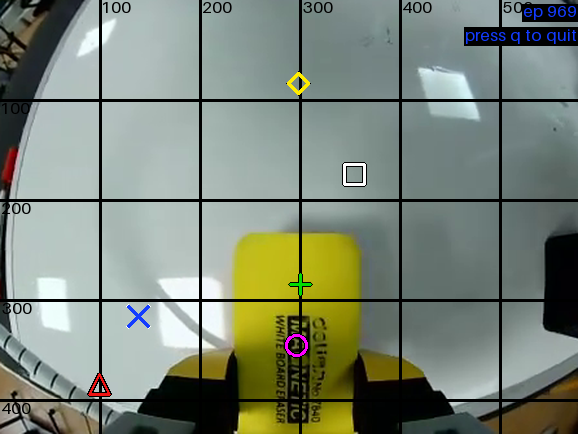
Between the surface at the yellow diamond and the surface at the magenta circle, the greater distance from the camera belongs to the surface at the yellow diamond.
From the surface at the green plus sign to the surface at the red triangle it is 18.2 cm.
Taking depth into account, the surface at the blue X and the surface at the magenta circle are 11.3 cm apart.
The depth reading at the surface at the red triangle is 13.8 cm.
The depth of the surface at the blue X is 14.4 cm.
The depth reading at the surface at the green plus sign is 9.3 cm.
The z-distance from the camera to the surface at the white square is 14.9 cm.
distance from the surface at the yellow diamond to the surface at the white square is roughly 7.0 cm
